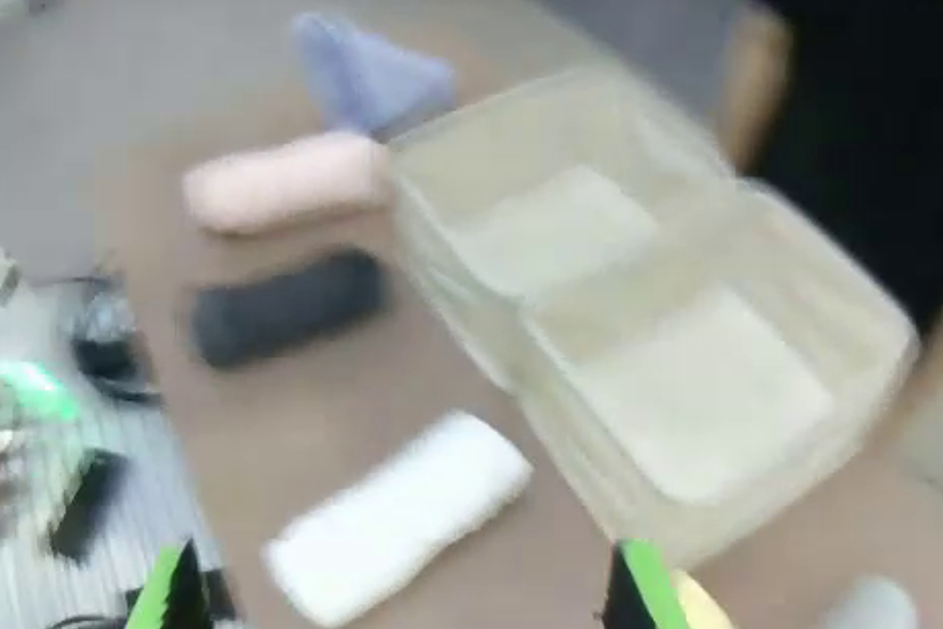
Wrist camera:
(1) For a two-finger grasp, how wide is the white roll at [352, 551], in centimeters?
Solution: roughly 8.4cm
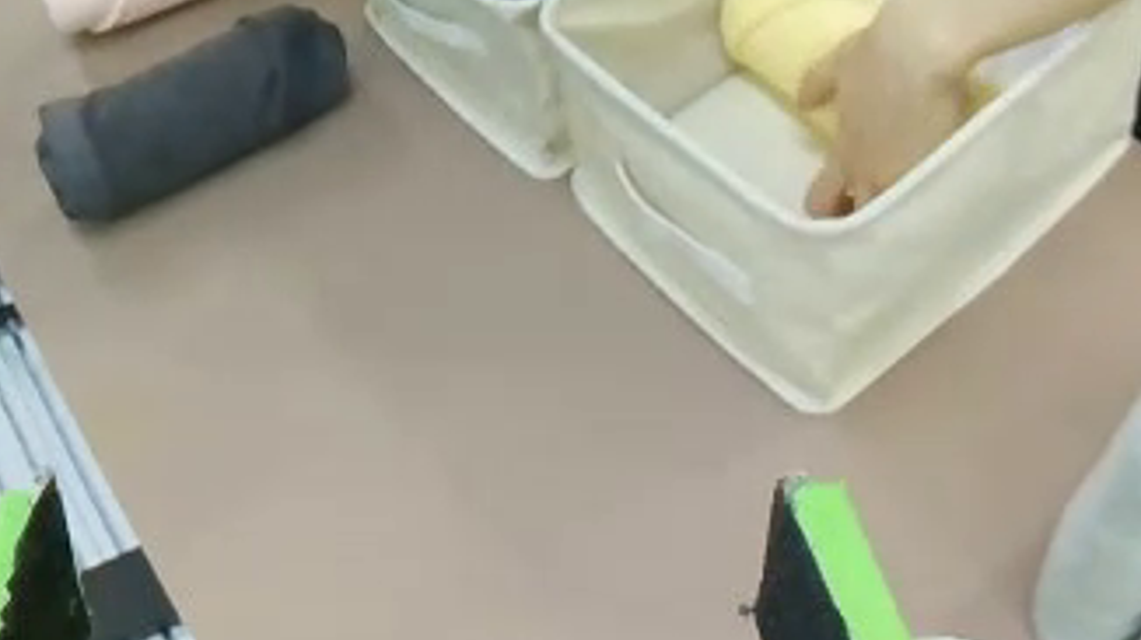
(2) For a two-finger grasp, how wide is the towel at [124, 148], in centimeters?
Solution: roughly 7.3cm
